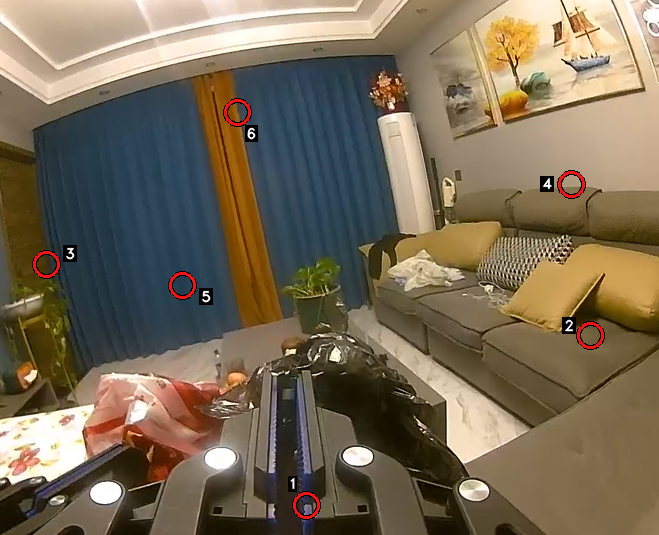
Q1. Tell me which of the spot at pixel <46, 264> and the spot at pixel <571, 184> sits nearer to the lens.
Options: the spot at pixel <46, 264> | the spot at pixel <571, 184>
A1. the spot at pixel <571, 184>

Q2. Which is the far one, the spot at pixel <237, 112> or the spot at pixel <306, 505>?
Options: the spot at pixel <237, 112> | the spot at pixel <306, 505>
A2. the spot at pixel <237, 112>

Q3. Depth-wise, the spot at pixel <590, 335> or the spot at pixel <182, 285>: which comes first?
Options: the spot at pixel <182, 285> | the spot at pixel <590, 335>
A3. the spot at pixel <590, 335>

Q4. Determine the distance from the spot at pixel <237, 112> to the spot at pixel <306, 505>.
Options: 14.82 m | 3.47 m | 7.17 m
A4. 3.47 m

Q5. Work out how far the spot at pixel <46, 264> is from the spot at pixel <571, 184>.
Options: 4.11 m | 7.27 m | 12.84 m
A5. 4.11 m

